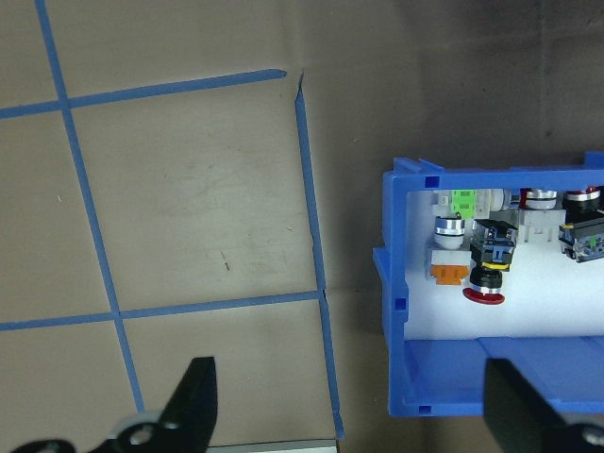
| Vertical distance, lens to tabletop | 18 inches |
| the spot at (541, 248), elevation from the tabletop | 1 inch |
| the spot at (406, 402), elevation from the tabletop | 5 inches |
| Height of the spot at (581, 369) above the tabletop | 4 inches |
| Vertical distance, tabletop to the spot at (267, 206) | 0 inches |
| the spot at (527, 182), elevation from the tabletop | 5 inches |
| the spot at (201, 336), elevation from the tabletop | 0 inches |
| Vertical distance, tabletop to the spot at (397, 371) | 5 inches |
